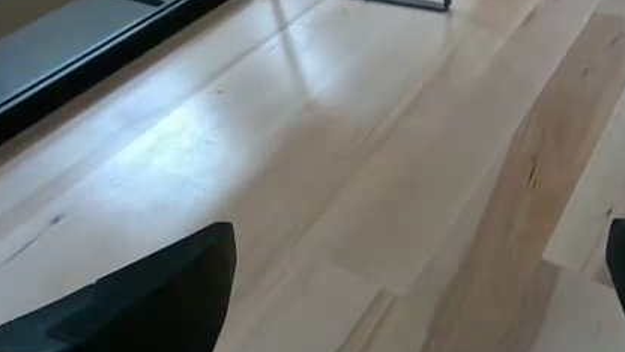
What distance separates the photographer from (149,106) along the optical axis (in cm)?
37.7

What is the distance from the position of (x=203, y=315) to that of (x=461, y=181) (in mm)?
190

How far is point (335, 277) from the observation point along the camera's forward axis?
23.2 cm

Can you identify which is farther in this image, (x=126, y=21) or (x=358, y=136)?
(x=126, y=21)

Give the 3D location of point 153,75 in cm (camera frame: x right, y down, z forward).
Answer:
(-12.6, -8.1, 40.8)

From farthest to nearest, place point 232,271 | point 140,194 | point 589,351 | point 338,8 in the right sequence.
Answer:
point 338,8, point 140,194, point 589,351, point 232,271

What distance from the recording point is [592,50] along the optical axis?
309 mm

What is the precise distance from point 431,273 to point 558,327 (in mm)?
58

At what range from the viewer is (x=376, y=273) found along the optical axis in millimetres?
229

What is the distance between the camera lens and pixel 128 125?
0.36 metres

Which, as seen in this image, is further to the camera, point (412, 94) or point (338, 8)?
point (338, 8)

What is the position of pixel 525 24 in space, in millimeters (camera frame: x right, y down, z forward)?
(161, -115, 347)

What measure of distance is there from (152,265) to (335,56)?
308 mm

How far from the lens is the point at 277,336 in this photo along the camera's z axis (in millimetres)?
219

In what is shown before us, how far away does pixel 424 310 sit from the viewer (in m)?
0.21

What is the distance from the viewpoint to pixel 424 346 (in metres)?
0.20

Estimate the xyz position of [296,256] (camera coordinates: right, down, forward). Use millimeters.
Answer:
(-7, 40, 247)

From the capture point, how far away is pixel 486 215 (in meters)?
0.24

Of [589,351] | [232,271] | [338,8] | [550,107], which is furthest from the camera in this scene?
[338,8]

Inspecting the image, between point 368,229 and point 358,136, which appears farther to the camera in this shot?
point 358,136

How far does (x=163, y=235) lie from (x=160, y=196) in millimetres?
33

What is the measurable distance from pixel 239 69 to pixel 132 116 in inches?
3.33

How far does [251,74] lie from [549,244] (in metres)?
0.25
